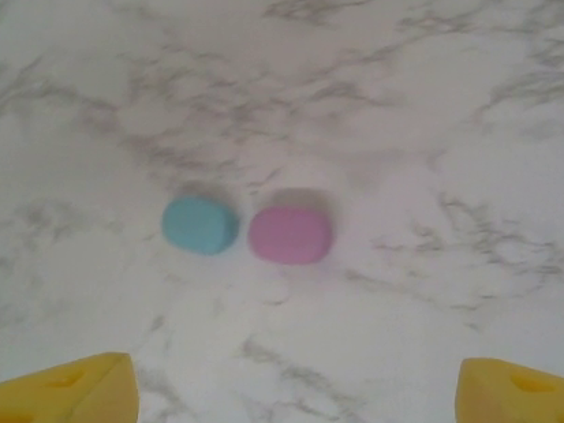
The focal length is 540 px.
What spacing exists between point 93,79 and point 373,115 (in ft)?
0.932

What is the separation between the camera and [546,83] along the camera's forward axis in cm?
34.5

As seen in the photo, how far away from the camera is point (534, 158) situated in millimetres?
343

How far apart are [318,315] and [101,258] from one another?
0.209 meters

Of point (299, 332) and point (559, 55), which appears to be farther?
point (299, 332)

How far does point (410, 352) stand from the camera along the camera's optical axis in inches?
14.26

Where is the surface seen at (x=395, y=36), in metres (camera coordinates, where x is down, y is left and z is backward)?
(-0.133, -0.086, -0.392)

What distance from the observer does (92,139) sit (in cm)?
50.3

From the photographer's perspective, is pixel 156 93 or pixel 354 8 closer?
pixel 354 8

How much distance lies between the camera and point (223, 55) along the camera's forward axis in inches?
17.88

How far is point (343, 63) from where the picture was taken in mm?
407

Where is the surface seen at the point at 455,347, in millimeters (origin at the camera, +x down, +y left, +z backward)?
(88, -113, -351)

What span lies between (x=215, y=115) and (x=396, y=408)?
0.265 meters

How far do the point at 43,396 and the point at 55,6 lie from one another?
1.872 ft

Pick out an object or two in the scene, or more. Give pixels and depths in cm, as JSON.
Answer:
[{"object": "teal oval case", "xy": [198, 225], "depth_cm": 41.4}]

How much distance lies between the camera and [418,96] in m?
0.379

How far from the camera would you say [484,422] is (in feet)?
0.271

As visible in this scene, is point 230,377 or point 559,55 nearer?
point 559,55
